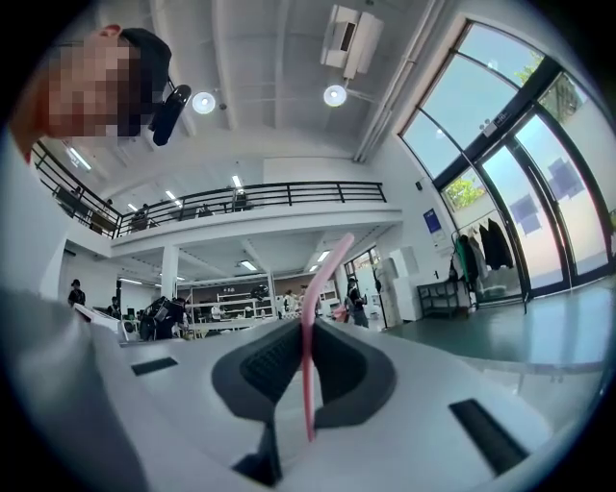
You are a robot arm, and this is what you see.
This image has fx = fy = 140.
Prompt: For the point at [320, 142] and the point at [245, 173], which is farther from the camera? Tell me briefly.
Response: The point at [245, 173] is deeper.

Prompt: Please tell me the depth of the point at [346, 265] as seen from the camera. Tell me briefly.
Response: Estimated at 679 centimetres.

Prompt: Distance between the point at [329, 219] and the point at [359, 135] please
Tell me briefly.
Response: They're about 389 centimetres apart.

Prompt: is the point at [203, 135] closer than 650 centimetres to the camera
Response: yes

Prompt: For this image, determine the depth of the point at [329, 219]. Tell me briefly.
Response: Somewhere near 301 centimetres.

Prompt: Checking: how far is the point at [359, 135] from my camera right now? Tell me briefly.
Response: It's roughly 428 centimetres from the lens.

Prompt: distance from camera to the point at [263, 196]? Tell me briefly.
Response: That's 334 centimetres.

